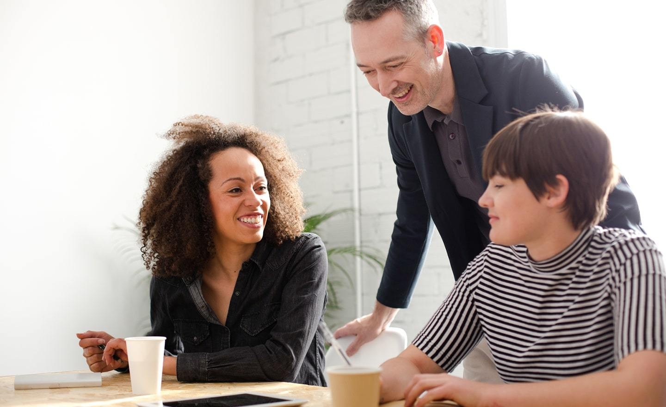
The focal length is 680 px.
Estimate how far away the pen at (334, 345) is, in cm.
101.7
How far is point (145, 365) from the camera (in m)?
1.308
